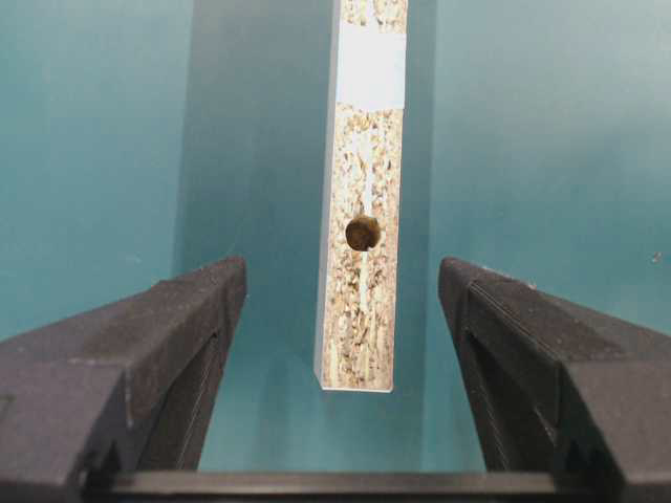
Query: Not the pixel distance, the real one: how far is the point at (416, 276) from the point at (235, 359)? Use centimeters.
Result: 5.6 cm
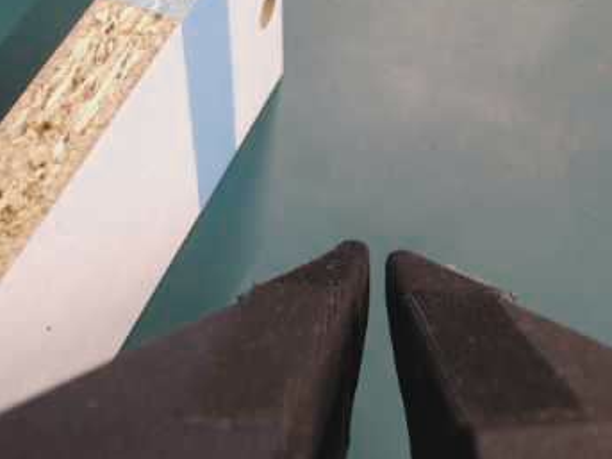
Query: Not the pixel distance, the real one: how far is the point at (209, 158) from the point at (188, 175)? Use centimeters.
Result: 1.0 cm
